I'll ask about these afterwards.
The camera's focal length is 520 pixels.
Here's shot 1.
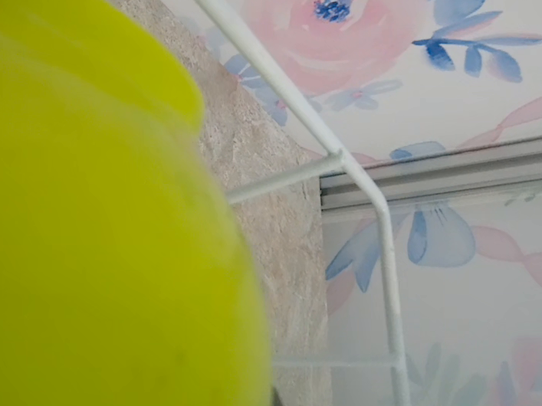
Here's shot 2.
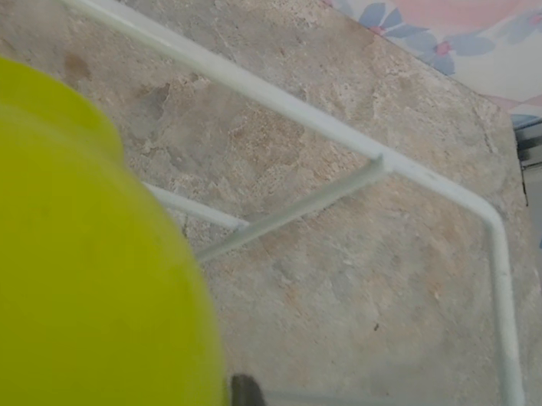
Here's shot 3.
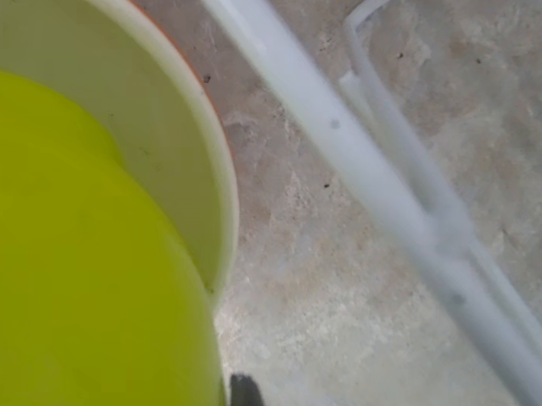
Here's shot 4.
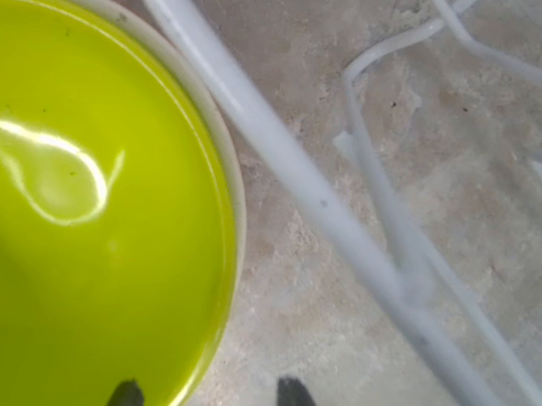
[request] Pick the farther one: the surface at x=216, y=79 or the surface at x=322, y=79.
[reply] The surface at x=322, y=79
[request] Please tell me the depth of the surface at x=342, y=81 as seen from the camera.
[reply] Around 6.9 inches
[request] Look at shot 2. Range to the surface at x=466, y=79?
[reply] Around 17.0 inches
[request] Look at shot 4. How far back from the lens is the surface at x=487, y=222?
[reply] Around 7.8 inches
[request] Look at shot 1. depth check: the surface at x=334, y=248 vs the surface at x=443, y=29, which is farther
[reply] The surface at x=334, y=248
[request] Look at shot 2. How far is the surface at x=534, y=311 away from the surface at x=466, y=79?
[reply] Around 6.6 inches
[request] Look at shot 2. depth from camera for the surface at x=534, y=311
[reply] Around 15.9 inches
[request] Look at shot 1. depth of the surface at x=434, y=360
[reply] Around 20.3 inches
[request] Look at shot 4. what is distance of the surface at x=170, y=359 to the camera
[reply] Around 5.3 inches
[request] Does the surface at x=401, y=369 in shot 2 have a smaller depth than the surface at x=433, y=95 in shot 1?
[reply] Yes
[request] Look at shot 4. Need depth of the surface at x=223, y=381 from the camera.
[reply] Around 8.2 inches
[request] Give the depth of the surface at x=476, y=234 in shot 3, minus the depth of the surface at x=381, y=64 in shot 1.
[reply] -8.0 inches
